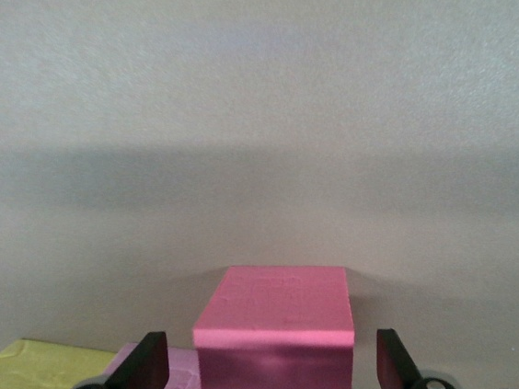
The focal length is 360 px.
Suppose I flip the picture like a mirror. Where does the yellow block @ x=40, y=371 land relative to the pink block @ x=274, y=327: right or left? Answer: Right.
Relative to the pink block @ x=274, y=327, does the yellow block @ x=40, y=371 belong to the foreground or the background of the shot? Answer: The background.
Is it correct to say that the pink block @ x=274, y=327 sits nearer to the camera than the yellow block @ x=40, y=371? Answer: Yes.
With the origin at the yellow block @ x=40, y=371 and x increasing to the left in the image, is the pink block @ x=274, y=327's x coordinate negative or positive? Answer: Negative.
